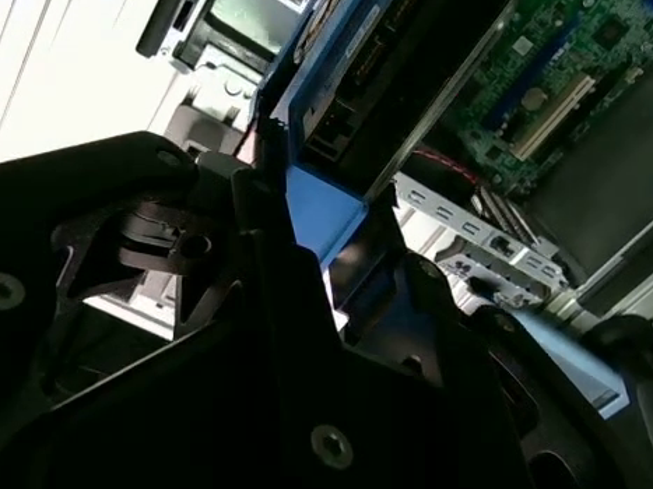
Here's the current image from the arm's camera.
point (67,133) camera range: 48 cm
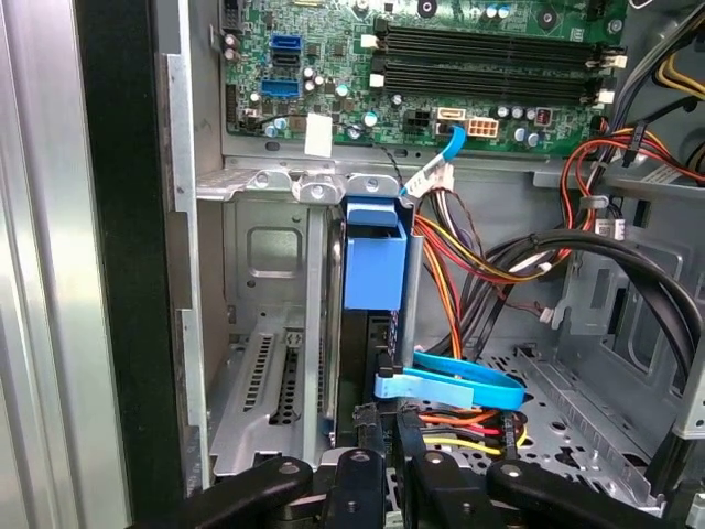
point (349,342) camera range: 17 cm
